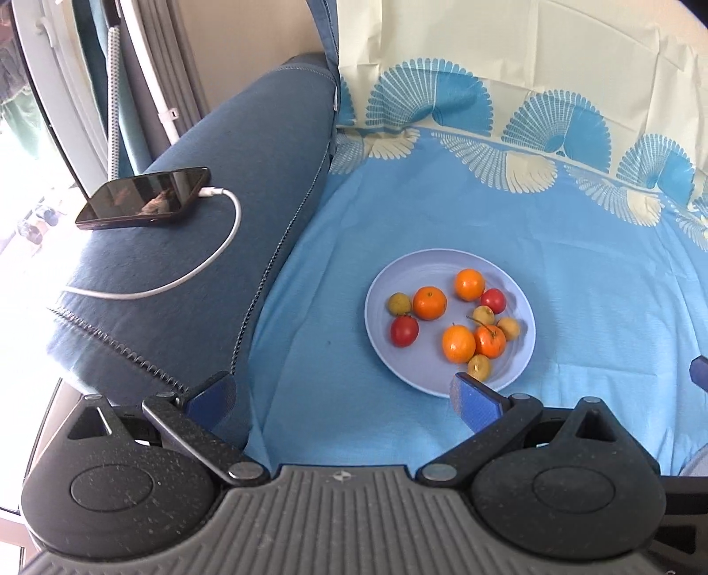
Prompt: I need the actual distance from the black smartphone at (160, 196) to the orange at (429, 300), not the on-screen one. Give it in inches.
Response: around 11.6 inches

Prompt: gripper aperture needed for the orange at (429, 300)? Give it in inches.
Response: around 1.5 inches

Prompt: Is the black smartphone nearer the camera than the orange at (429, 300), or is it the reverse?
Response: the black smartphone

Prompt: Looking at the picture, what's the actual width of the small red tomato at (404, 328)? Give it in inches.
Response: around 1.2 inches

